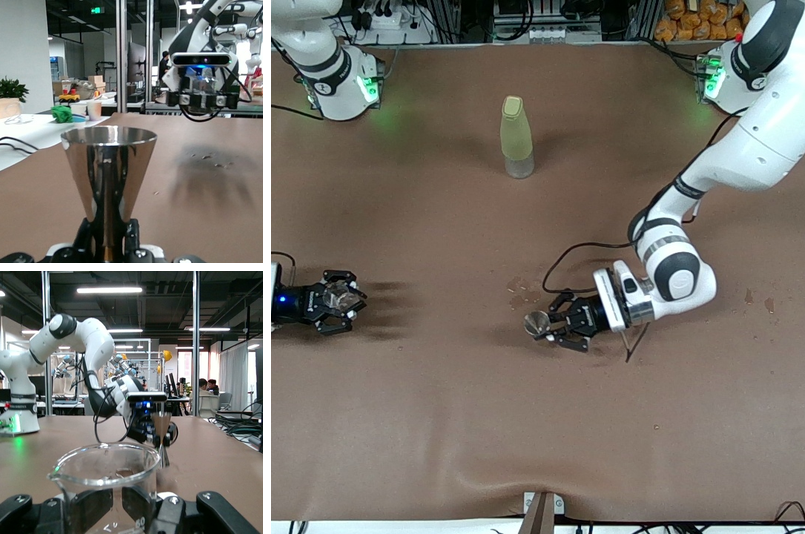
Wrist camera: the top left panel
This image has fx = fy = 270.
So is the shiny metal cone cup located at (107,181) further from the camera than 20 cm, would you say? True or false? false
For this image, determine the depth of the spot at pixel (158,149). 73 cm
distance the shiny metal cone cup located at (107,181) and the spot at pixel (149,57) 186 cm
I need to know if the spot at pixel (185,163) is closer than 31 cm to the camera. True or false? false
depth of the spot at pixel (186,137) 86 cm
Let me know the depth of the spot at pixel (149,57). 189 cm
